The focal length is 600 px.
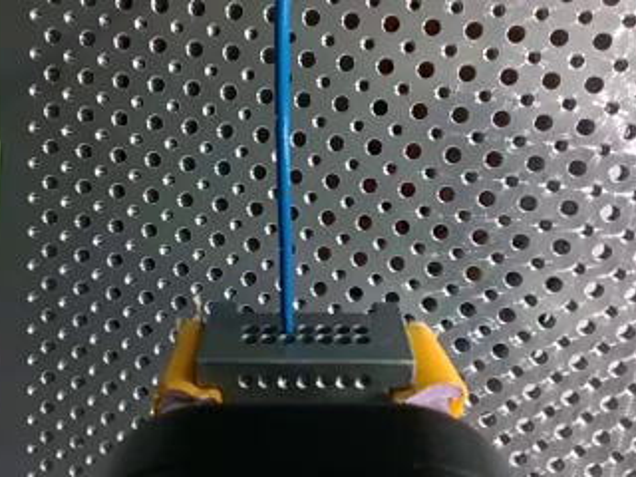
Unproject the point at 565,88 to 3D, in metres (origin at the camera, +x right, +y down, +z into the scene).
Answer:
(0.120, -0.073, 0.299)

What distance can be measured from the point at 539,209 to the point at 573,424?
0.391ft

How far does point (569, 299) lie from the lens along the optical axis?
316 millimetres

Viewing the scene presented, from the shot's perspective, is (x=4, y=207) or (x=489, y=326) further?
(x=4, y=207)

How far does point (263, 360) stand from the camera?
0.354ft

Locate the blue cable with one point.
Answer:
(285, 179)

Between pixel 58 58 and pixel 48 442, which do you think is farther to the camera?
pixel 48 442

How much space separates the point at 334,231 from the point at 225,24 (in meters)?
0.122

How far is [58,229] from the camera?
344 millimetres

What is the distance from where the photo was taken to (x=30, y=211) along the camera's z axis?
0.344 meters

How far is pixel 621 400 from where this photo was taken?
0.322 m

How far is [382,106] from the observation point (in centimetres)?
31.6

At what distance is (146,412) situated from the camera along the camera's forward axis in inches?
14.12

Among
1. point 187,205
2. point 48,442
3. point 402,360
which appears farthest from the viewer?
point 48,442

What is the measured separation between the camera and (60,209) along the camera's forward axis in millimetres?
342

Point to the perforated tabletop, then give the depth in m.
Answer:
(517,199), 0.310 m

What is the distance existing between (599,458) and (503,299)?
103 millimetres

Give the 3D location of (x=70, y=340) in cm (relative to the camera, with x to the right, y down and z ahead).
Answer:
(-14.9, 6.2, 35.6)

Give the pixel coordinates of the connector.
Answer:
[307, 344]

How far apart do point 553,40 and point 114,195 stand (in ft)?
0.801
